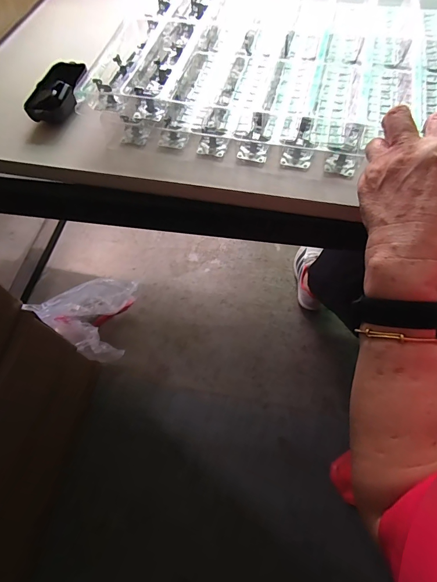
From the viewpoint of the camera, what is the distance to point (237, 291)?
1126 mm

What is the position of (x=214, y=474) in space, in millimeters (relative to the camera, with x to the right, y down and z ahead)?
(-12, 487, 874)

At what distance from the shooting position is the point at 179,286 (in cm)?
114.3

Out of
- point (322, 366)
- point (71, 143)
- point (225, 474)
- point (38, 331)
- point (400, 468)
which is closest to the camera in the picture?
point (400, 468)

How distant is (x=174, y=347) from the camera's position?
3.400 ft

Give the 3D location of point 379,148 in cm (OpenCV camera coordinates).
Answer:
(14.8, -13.1, 30.4)

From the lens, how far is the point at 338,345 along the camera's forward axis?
1.022m

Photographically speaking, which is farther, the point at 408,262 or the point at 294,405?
the point at 294,405

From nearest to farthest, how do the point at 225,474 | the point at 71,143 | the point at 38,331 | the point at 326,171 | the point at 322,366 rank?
the point at 326,171 → the point at 71,143 → the point at 38,331 → the point at 225,474 → the point at 322,366

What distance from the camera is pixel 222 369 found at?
3.316 feet

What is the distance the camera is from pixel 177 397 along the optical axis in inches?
37.64

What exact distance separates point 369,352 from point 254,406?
29.03 inches

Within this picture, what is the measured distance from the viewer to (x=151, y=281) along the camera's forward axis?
1.142 meters

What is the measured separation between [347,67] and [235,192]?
0.728ft

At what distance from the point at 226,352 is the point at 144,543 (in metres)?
0.514

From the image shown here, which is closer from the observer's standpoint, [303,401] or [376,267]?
[376,267]

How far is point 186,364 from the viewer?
101.6 centimetres

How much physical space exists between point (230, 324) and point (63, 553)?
681 millimetres

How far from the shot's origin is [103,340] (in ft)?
3.357

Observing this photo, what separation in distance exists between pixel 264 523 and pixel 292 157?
0.863 m

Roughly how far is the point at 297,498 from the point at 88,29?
111.5cm

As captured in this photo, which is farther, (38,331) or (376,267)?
(38,331)

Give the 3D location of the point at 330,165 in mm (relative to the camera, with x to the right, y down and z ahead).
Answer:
(129, -144, 380)
